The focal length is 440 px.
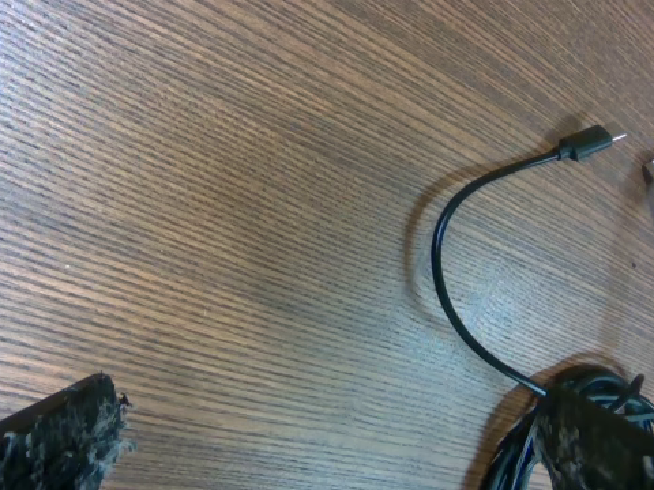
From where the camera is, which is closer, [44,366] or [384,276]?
[44,366]

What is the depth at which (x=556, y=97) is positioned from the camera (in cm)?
17.0

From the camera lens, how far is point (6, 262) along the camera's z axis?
116 mm

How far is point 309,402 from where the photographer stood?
0.523 feet

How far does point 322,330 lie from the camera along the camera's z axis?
0.508ft

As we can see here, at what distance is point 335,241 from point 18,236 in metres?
0.090

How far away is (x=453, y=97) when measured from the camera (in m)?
0.154

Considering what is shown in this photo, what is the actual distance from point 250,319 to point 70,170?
0.067m

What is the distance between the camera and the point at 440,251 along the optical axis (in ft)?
0.526

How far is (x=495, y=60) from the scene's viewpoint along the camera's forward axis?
157 mm

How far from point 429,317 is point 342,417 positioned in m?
0.050

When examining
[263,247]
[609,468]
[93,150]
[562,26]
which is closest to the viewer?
[609,468]

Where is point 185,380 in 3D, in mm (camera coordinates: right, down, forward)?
(-45, 43, 141)

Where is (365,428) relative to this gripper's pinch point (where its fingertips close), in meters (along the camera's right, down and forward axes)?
(0.014, 0.037, 0.076)

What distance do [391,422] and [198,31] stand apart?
0.502 feet

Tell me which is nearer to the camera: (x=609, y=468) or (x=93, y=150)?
(x=609, y=468)

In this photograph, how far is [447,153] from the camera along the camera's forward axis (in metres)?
0.158

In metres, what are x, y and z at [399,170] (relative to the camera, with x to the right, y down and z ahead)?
(0.025, -0.026, 0.152)

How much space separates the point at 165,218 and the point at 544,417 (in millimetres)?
109

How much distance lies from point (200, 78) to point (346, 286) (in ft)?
0.264

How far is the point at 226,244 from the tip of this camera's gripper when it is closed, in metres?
0.062

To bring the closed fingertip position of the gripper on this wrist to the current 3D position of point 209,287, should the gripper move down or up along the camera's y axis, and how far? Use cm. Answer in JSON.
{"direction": "up", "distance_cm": 2.1}

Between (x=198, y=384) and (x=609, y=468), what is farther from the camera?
(x=198, y=384)

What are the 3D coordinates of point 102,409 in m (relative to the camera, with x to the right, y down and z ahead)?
(-0.046, 0.034, 0.090)

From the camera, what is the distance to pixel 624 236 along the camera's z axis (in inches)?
7.96

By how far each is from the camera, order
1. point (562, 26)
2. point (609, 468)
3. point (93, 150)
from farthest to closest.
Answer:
point (562, 26) > point (93, 150) > point (609, 468)

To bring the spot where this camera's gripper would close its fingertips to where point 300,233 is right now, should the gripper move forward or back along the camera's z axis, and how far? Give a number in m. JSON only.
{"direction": "forward", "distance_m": 0.049}
